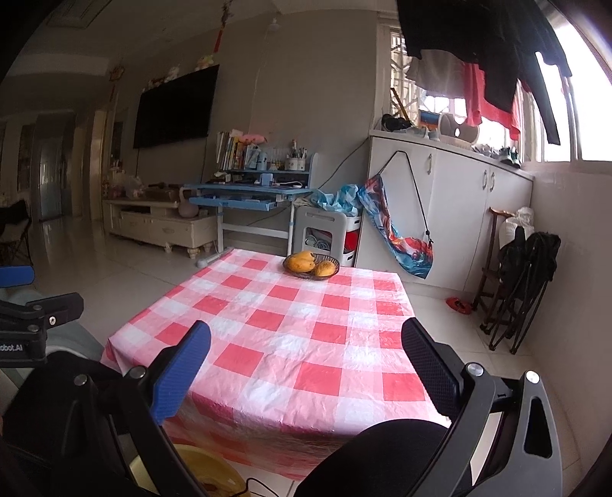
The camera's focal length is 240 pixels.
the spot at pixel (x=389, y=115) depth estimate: 5 feet
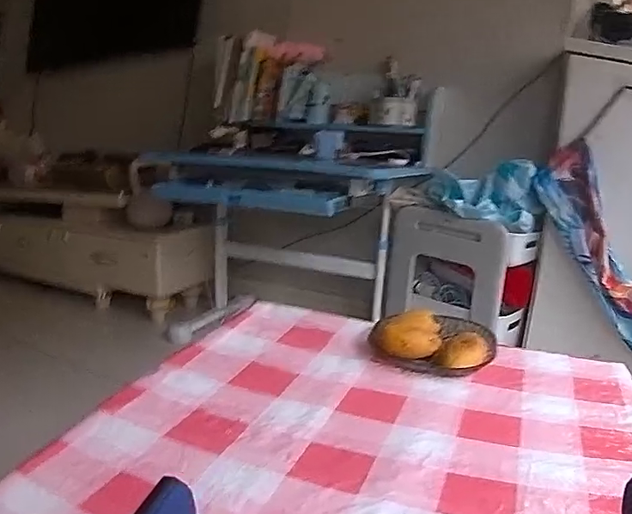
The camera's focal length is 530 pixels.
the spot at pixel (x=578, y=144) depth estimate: 4 feet
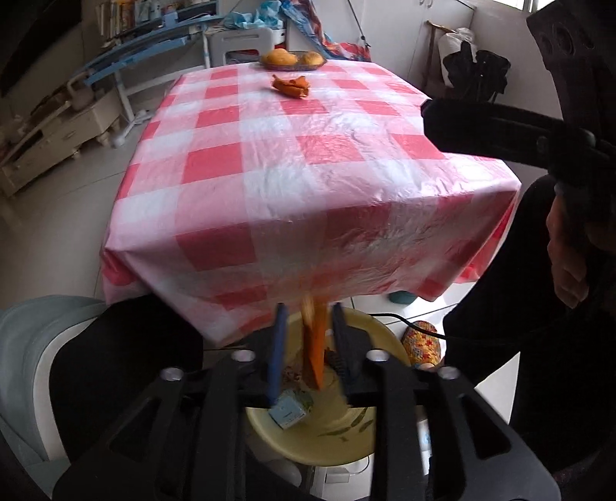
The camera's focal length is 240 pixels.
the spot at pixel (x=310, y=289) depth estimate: 1 foot
